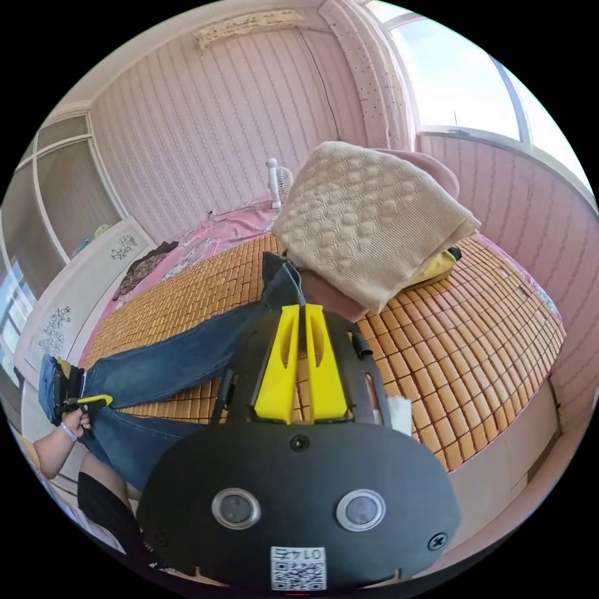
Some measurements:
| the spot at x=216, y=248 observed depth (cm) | 82.0 |
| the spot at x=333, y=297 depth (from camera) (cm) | 25.8 |
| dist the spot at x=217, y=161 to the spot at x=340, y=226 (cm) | 188.5 |
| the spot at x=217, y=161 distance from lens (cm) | 125.9 |
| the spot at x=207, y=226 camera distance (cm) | 129.1 |
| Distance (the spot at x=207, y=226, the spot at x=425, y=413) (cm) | 170.5 |
